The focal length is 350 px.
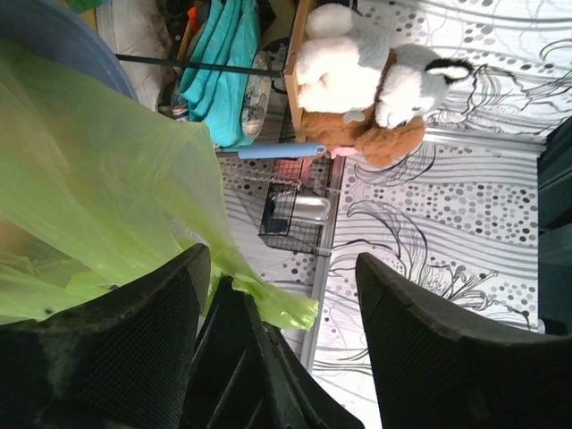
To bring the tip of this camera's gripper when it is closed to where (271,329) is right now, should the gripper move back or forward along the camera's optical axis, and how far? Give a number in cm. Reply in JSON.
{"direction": "forward", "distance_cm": 2.1}

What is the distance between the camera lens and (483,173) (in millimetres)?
884

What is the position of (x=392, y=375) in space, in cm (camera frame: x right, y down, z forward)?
(3.0, 4.4, 9.8)

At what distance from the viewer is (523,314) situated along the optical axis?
0.782 meters

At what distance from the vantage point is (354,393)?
771 millimetres

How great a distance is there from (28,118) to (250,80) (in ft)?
1.550

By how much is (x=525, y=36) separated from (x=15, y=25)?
0.732 meters

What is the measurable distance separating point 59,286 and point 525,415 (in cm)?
18.9

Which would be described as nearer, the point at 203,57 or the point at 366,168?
the point at 203,57

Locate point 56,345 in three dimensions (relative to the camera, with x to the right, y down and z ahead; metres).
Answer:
(-0.034, 0.019, 0.051)

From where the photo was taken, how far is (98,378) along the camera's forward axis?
63 mm

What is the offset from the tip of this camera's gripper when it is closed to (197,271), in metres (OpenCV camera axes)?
(-0.032, 0.004, -0.017)

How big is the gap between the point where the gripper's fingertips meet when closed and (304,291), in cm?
72.5

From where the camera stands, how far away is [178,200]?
17.1 centimetres

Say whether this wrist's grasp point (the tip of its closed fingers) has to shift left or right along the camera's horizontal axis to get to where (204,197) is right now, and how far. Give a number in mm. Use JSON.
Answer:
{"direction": "left", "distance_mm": 41}

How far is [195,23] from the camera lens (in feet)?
1.625

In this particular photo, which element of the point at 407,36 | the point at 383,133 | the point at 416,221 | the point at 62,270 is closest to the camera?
the point at 62,270

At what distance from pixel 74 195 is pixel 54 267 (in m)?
0.041

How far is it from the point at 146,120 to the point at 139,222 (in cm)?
7.2

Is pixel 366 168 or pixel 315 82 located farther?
pixel 366 168

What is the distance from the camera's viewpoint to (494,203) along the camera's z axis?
859 millimetres

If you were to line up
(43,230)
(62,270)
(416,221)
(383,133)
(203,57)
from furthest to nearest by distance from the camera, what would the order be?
(416,221) → (383,133) → (203,57) → (62,270) → (43,230)

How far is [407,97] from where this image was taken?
490 millimetres

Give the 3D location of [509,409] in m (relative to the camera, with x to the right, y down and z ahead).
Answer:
(0.035, 0.029, 0.053)

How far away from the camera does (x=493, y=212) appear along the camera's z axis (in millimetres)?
853

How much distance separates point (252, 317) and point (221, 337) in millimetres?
20

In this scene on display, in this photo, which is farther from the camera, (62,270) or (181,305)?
(62,270)
